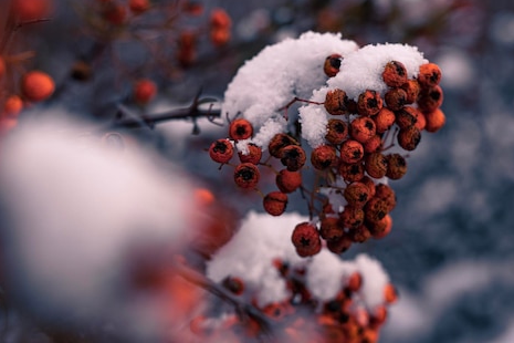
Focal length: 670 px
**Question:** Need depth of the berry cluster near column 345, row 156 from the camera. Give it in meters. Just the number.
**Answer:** 0.155

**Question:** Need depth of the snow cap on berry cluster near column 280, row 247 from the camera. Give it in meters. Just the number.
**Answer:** 0.212

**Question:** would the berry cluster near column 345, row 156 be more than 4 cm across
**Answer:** yes

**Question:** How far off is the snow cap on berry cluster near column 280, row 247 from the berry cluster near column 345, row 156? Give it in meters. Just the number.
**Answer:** 0.065

